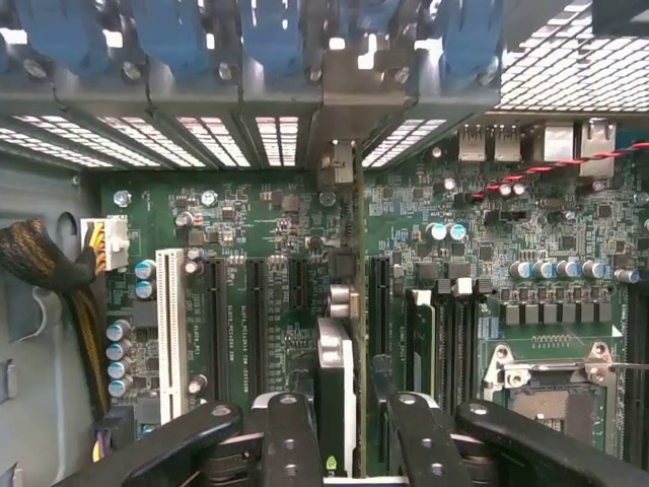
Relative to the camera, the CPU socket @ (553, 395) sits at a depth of 8 inches.
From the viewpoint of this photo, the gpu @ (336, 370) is 5 inches away.
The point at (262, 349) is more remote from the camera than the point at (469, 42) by 5 inches.
